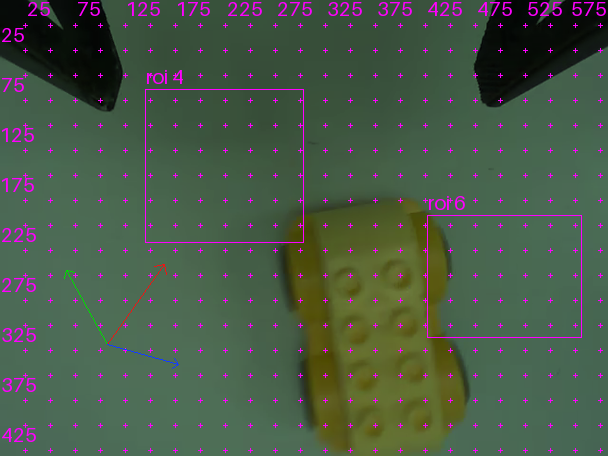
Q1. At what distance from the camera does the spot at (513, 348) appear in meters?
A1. 0.163 meters

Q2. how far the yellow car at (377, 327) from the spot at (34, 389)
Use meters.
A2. 0.157 meters

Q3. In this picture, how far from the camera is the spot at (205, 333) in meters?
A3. 0.164 meters

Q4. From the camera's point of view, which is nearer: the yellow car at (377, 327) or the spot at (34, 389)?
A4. the yellow car at (377, 327)

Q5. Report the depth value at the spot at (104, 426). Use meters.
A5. 0.167 meters

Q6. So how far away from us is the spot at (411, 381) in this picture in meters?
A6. 0.123 meters

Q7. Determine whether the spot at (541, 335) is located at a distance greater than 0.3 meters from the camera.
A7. no

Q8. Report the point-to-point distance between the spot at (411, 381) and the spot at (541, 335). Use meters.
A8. 0.079 meters

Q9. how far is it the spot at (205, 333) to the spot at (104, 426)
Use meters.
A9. 0.064 meters

